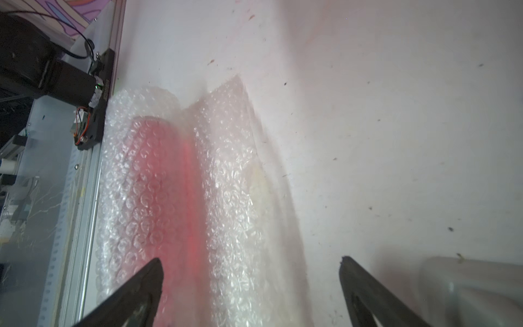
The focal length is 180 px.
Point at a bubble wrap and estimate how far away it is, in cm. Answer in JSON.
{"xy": [207, 225], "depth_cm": 17.5}
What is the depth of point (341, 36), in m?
0.156
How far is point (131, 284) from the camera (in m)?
0.070
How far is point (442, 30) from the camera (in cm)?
12.2
